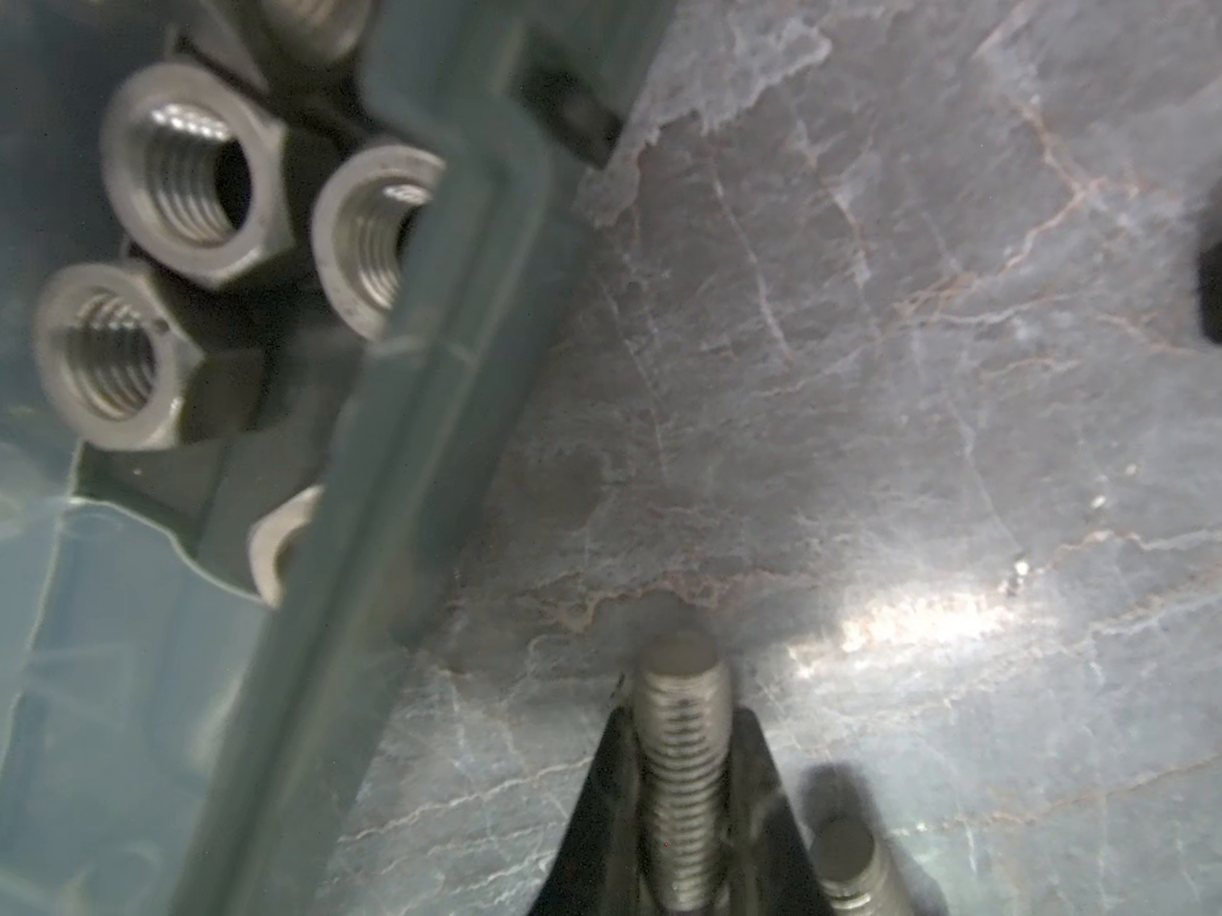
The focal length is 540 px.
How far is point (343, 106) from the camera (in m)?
0.075
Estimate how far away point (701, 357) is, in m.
0.085
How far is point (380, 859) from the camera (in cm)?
11.1
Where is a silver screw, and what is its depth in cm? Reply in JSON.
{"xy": [675, 867], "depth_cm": 6.2}
